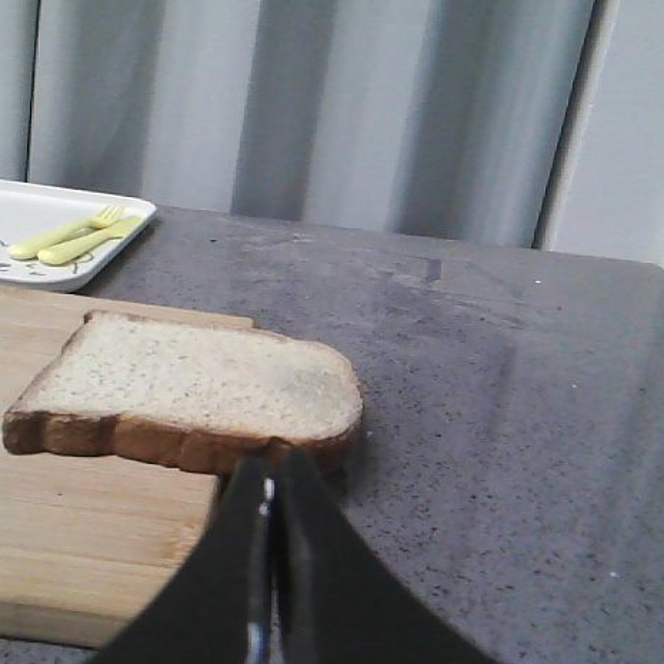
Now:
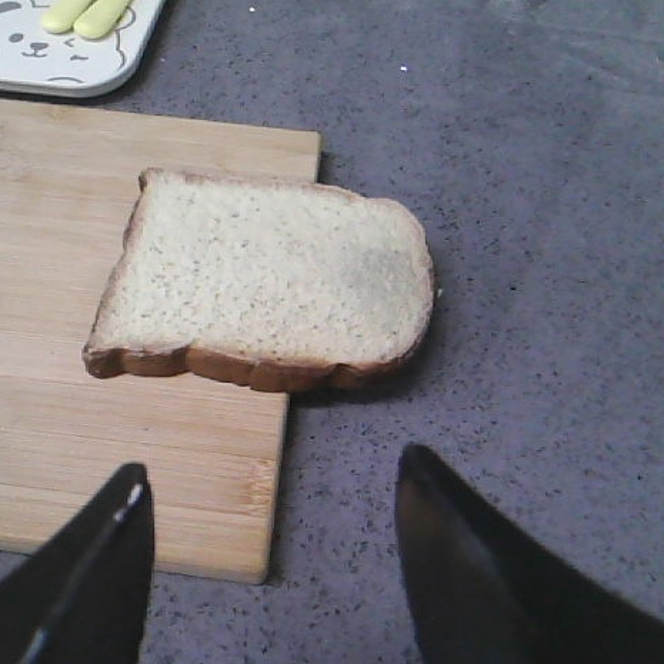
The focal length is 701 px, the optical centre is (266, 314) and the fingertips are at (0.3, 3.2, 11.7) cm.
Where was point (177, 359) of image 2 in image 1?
[104, 432]
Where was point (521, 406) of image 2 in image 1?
[460, 518]
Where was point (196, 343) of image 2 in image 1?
[126, 414]
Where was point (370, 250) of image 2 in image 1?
[301, 370]
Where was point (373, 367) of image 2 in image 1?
[307, 443]
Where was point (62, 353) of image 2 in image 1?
out of view
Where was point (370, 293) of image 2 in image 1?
[302, 395]
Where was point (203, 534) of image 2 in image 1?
[114, 582]
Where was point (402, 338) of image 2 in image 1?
[335, 425]
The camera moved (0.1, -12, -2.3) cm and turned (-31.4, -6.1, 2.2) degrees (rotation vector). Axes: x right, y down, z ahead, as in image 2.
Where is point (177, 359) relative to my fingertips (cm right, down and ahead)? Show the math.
Same point in image 1: (104, 432)
Lens distortion: small
Corrected for the turn = (104, 432) rotated by (31.4, 6.1, -2.2) degrees = (173, 39)
Parallax in y = 39 − 359 = -320 px
Pixels from centre = 39 − 314 = -275 px
Depth = (focal length × move down − pixels from centre × move ahead) ÷ parallax = (701 × (-12) − (-275) × (-2.3)) ÷ (-320) = (-8412 − 632.5) ÷ (-320) = -9044.5 ÷ (-320) = 28.3 cm
Right of the camera = (x − centre x) × depth ÷ focal length = (177 − 266) × 28.3 ÷ 701 = -3.6 cm
Down from the camera = (y − centre y) × depth ÷ focal length = (359 − 314) × 28.3 ÷ 701 = 1.8 cm
From the fingertips = (right, down, depth) − fingertips = (-3.6, 1.8, 28.3) − (0.3, 3.2, 11.7) = (-3.9, -1.4, 16.6) cm
Between the fingers? no
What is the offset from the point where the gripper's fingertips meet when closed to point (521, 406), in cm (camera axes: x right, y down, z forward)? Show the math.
Same point in image 1: (460, 518)
Lens distortion: small
Corrected for the turn = (460, 518) rotated by (31.4, 6.1, -2.2) degrees = (545, 114)
Parallax in y = 114 − 406 = -292 px
Pixels from centre = 114 − 314 = -200 px
Depth = (focal length × move down − pixels from centre × move ahead) ÷ parallax = (701 × (-12) − (-200) × (-2.3)) ÷ (-292) = (-8412 − 460) ÷ (-292) = -8872 ÷ (-292) = 30.4 cm
Right of the camera = (x − centre x) × depth ÷ focal length = (521 − 266) × 30.4 ÷ 701 = 11.1 cm
Down from the camera = (y − centre y) × depth ÷ focal length = (406 − 314) × 30.4 ÷ 701 = 4.0 cm
From the fingertips = (right, down, depth) − fingertips = (11.1, 4.0, 30.4) − (0.3, 3.2, 11.7) = (10.8, 0.8, 18.7) cm
Between the fingers? no
